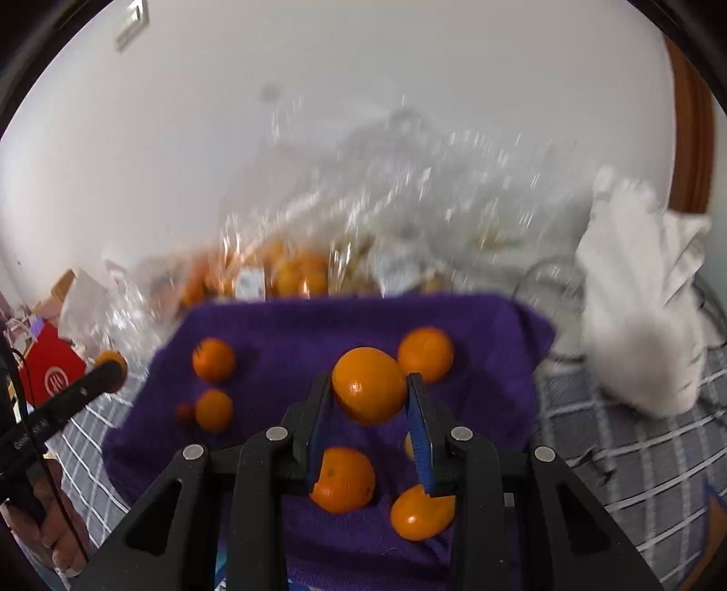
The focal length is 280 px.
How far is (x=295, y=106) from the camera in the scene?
0.852 ft

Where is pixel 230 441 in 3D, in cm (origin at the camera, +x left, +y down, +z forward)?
(11.2, 10.6, 18.8)

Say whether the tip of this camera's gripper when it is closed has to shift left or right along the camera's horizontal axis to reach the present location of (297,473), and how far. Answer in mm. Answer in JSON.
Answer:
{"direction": "left", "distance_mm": 21}

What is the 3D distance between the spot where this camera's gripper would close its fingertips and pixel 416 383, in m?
0.029

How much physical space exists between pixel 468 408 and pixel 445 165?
0.732ft

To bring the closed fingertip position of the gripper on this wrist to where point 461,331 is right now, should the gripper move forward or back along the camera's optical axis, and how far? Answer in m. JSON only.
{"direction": "forward", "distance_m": 0.073}

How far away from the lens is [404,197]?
10.52 inches

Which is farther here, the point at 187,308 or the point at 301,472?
the point at 187,308

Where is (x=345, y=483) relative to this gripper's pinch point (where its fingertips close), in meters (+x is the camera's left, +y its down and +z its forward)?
(0.014, 0.057, 0.000)

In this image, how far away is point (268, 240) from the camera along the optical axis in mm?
329

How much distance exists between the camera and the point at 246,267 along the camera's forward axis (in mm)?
326

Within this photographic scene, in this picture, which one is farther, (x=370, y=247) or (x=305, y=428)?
(x=370, y=247)

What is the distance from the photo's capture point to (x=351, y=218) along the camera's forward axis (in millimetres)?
299

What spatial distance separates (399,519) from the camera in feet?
0.375

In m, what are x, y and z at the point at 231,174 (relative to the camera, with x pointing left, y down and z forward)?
(0.193, -0.189, 0.325)

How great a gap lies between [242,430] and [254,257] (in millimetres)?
215

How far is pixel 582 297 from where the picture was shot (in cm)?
20.4

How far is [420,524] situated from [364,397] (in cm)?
8.0

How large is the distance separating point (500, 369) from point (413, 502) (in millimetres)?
98

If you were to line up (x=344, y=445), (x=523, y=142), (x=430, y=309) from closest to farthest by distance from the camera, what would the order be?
1. (x=344, y=445)
2. (x=430, y=309)
3. (x=523, y=142)

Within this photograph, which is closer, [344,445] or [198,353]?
[344,445]

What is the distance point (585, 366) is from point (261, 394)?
26.5 centimetres

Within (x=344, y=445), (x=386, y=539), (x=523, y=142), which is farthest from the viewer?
(x=523, y=142)

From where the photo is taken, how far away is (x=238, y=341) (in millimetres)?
263

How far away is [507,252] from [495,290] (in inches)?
2.07

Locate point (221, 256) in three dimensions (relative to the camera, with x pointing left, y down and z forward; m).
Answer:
(0.201, -0.072, 0.340)

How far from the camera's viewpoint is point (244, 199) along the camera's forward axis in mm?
313
